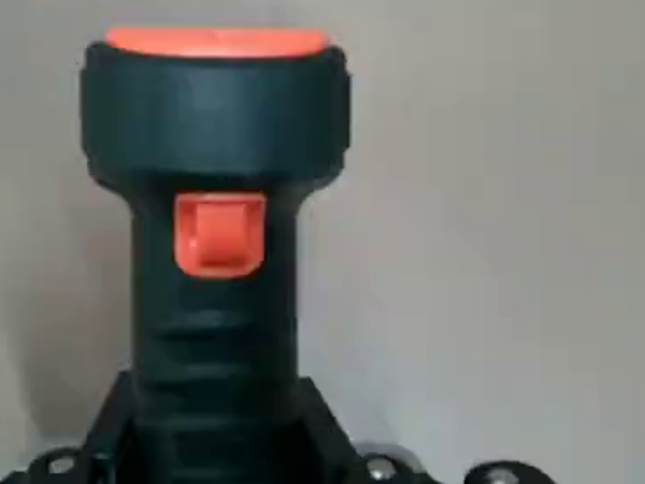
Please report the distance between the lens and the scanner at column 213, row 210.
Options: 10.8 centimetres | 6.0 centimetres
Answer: 10.8 centimetres
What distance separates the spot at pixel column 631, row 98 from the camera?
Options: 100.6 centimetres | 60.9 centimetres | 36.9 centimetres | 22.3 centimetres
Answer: 22.3 centimetres
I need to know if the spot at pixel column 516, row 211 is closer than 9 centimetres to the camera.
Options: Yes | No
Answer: No
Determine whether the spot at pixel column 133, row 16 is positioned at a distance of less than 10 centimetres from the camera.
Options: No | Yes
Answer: No
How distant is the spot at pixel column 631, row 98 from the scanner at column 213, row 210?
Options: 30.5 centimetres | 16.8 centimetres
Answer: 16.8 centimetres
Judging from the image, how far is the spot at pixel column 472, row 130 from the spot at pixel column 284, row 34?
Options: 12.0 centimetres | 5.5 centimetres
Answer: 12.0 centimetres
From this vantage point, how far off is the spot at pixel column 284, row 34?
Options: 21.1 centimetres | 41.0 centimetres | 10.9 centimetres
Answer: 10.9 centimetres
